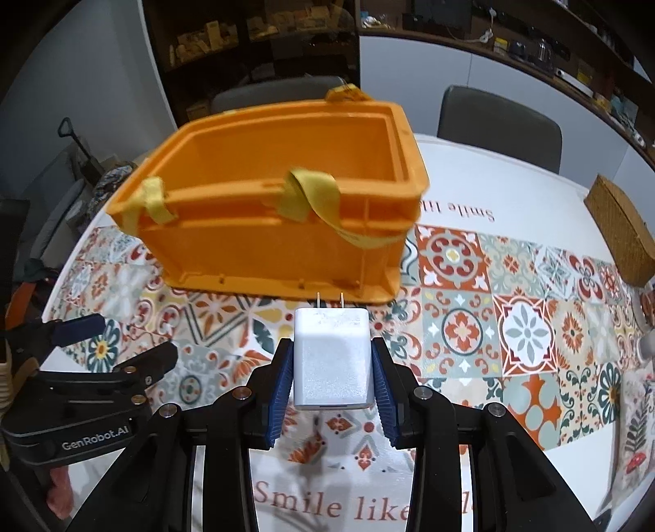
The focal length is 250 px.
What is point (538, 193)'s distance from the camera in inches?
14.56

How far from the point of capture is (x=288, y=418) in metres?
0.205

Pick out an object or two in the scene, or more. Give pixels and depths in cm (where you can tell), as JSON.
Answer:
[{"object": "woven basket", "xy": [622, 233]}, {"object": "round white table", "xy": [471, 172], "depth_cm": 39.7}, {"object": "white wall charger", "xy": [333, 360], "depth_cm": 10.5}, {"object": "orange plastic crate", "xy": [270, 245], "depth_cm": 20.8}]

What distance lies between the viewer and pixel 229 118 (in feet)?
0.847

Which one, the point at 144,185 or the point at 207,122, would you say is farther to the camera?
the point at 207,122

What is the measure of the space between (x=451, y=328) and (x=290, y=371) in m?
0.198

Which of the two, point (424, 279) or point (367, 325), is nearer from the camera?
point (367, 325)

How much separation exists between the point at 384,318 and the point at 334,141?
219 mm

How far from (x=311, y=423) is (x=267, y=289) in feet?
0.465

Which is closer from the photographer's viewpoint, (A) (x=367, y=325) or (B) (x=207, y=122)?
(A) (x=367, y=325)

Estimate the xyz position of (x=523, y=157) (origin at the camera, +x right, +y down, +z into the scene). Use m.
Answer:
(0.490, -0.316, 0.444)

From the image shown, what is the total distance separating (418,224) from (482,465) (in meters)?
0.314

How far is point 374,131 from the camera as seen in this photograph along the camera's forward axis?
0.857 feet

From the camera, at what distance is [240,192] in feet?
0.489

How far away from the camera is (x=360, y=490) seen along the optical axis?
0.163 m

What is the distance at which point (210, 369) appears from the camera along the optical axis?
9.10 inches

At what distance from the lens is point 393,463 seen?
175mm

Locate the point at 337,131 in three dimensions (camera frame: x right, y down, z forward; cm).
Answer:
(0.8, -18.2, 26.8)
